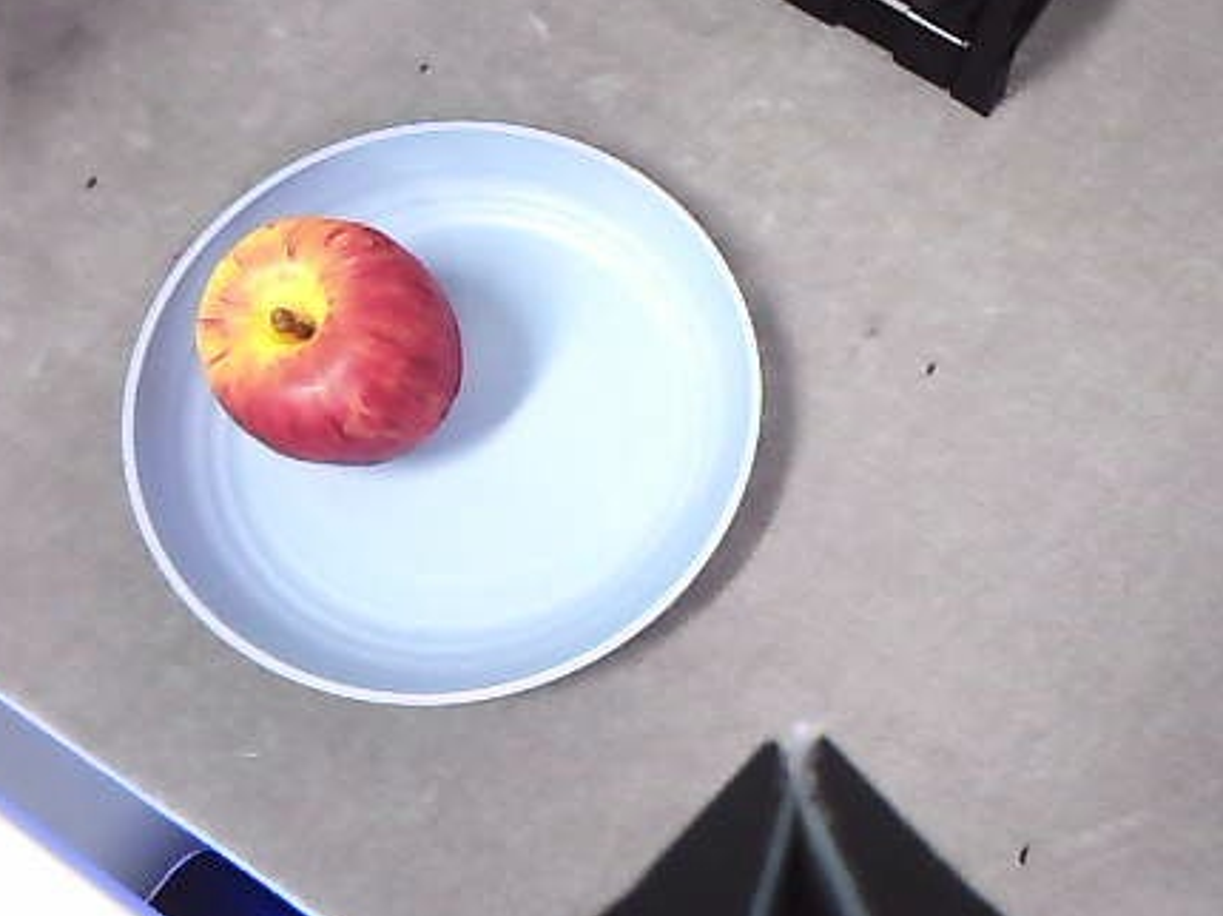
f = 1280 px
From a fixed spot the same distance from both, which of the apple at [328, 328] or the light-blue plate at [467, 570] would need less zoom to fill the frame?
The light-blue plate
A slot cut to match the width of the apple at [328, 328] is used for the light-blue plate at [467, 570]. Is the slot too narrow or too wide for it?
Too narrow
